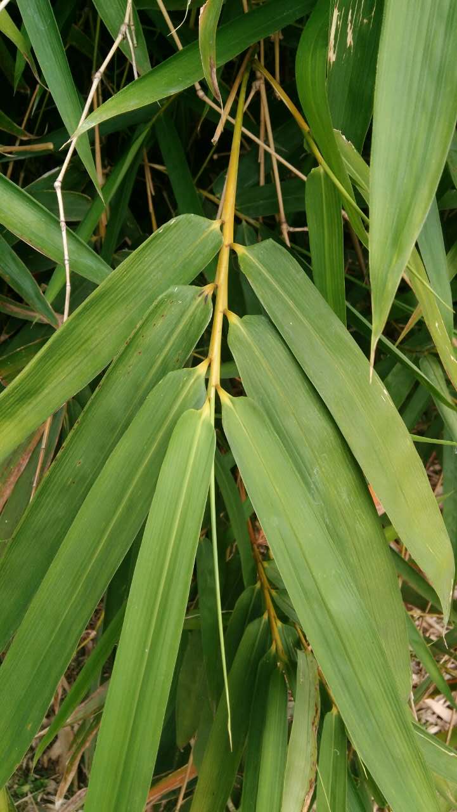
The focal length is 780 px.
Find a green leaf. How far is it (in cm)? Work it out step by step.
Location: (320, 478)
Opposite edges: (248, 318), (407, 695)
Size in pixels = sqrt((407 - 248)^2 + (695 - 318)^2) = 409 px
Physical size ≈ 18.0 cm
Depth = focal length * physical size / size in pixels = 780 * 18.0 / 409 = 34.3 cm
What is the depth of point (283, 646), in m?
0.45
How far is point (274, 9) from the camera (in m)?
0.39
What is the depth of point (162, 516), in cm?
30.2
